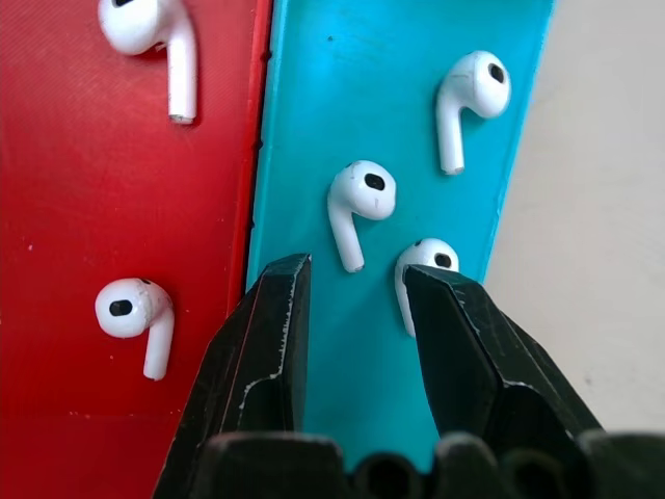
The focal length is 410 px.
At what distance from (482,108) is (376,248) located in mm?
44

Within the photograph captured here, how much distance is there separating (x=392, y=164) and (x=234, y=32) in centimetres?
5.1

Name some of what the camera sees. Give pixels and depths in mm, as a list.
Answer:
- red tray [104, 208]: 101 mm
- blue tray [394, 125]: 106 mm

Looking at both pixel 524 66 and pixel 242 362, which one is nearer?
pixel 242 362

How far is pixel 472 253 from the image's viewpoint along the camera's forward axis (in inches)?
4.68

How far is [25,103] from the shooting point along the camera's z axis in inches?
3.69

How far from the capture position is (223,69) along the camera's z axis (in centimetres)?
10.1

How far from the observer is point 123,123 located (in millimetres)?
98

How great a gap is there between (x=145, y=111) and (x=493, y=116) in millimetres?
86

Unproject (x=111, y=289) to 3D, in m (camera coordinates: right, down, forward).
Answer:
(-0.050, 0.010, 0.095)

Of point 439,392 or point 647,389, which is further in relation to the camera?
point 647,389

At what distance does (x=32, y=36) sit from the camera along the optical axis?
0.090 metres

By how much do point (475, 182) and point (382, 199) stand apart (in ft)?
0.113

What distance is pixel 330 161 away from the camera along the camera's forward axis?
0.340ft

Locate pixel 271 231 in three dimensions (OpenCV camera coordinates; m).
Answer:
(-0.014, -0.004, 0.103)

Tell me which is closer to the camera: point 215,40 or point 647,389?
point 215,40

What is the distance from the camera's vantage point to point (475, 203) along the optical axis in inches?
4.63

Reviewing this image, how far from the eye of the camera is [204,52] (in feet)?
0.323
